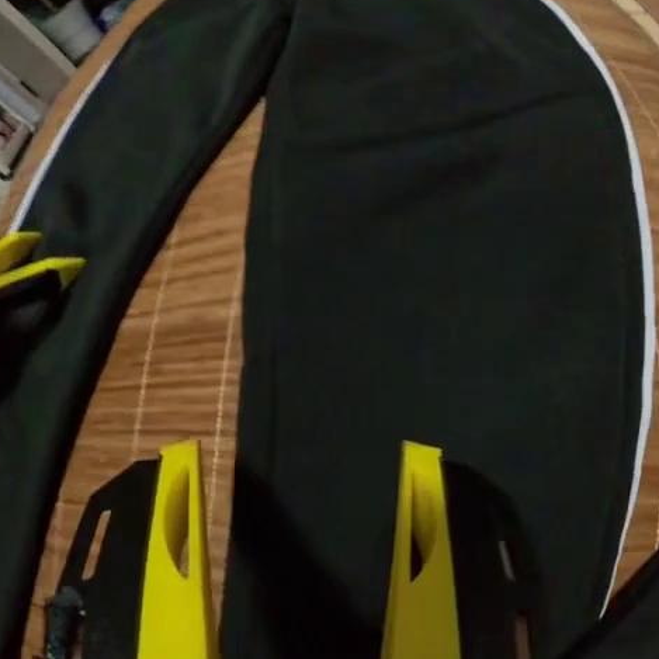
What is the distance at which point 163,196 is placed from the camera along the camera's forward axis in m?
0.303

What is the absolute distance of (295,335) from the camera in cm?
22.4

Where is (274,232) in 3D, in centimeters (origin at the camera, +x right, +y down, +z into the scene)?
(-3.4, -6.4, 25.7)

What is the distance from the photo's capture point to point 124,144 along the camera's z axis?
0.353 m

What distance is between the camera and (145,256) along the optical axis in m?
0.290

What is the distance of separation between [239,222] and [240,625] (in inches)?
10.26

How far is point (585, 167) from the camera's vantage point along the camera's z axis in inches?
8.86

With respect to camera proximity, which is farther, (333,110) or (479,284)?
(333,110)

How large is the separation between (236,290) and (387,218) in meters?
0.103

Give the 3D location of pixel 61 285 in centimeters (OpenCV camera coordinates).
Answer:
(-21.7, -5.0, 28.5)

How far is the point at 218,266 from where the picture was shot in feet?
0.878

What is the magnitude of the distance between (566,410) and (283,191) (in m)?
0.218

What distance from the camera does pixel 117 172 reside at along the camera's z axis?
337 mm

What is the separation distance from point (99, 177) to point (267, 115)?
0.174 m

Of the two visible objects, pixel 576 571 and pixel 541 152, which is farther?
pixel 541 152

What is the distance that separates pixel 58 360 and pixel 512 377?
31.1 centimetres

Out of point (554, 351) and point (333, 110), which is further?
point (333, 110)

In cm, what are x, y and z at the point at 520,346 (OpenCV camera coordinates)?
(9.8, 0.4, 19.1)

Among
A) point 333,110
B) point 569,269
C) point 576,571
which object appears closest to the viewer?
point 576,571

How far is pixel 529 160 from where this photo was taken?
9.24 inches

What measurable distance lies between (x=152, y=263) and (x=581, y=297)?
28.6cm

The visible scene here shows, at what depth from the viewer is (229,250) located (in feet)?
0.888

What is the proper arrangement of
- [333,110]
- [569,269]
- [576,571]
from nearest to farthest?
[576,571] < [569,269] < [333,110]
